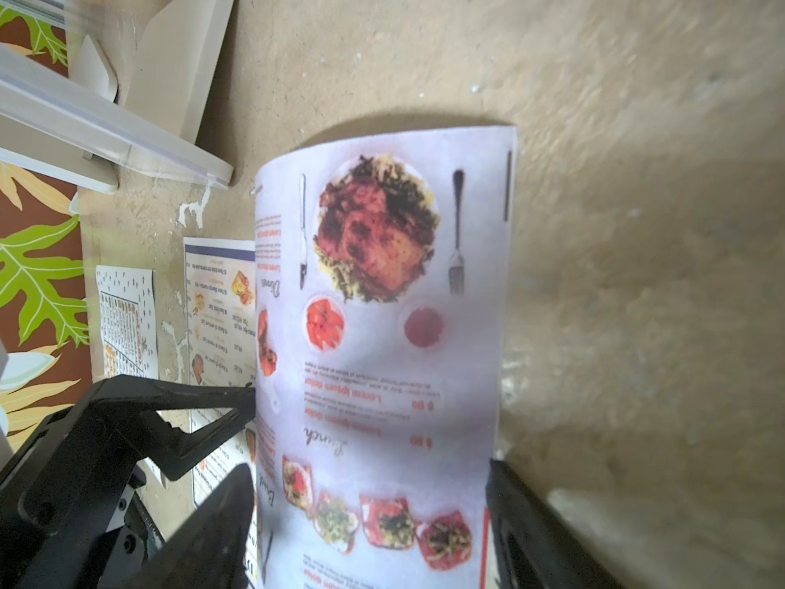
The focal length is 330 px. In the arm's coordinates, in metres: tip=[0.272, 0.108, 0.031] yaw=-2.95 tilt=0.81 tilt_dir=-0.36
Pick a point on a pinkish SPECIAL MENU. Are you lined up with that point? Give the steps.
Pinkish SPECIAL MENU: pixel (385, 213)
Where the gripper would land, going straight down: (394, 465)
Offset right in the picture ≈ -0.004 m
Offset up in the picture ≈ 0.072 m
Picture right, in the arm's axes = (cos(yaw), sin(yaw)) = (cos(-2.95), sin(-2.95)) = (-0.982, -0.190)
Picture up, in the arm's axes = (-sin(yaw), cos(yaw)) = (0.190, -0.982)
Move = offset right · picture right + offset up · picture up = -0.004 · (-0.982, -0.190) + 0.072 · (0.190, -0.982) = (0.018, -0.070) m
New position = tip + move = (0.272, 0.108) + (0.018, -0.070) = (0.290, 0.038) m
Distance to move = √(0.018² + (-0.070)²) = 0.072 m
Lined up (within 0.02 m)? 0.072 ≥ 0.02, so no
